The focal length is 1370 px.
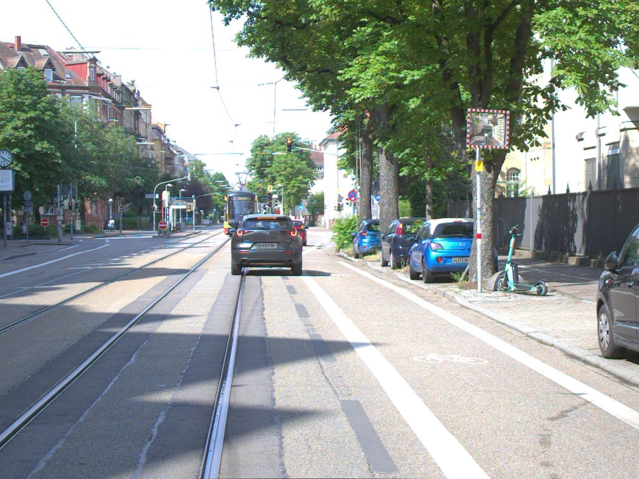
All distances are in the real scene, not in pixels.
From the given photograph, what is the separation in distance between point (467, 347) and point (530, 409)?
16.7 ft

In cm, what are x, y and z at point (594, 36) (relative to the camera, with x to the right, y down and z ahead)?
(470, -346, 2342)

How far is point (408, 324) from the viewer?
64.2 ft

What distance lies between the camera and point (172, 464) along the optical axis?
331 inches

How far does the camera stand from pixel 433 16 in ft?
99.9

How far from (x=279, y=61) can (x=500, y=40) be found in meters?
24.1

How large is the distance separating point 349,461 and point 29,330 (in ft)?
33.9

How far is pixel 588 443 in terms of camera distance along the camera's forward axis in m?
9.67

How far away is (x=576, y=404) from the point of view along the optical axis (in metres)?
11.7

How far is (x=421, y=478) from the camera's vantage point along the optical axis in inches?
319

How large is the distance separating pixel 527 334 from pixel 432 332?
136 centimetres

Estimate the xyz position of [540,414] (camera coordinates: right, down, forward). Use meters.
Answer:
(1.78, 1.41, 11.07)

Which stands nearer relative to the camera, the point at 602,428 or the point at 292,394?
the point at 602,428

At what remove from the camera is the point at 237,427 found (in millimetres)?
9912

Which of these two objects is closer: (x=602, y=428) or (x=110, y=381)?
(x=602, y=428)

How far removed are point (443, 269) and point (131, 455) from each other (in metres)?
22.6

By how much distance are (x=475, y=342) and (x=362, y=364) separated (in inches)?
131

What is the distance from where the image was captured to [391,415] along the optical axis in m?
10.7

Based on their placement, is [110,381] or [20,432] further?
[110,381]

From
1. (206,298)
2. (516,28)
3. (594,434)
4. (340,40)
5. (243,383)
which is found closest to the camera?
(594,434)

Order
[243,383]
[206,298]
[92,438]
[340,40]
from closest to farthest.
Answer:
[92,438], [243,383], [206,298], [340,40]

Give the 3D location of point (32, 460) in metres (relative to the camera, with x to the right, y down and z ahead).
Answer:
(-1.80, 1.38, 8.58)

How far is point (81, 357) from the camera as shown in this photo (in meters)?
14.8
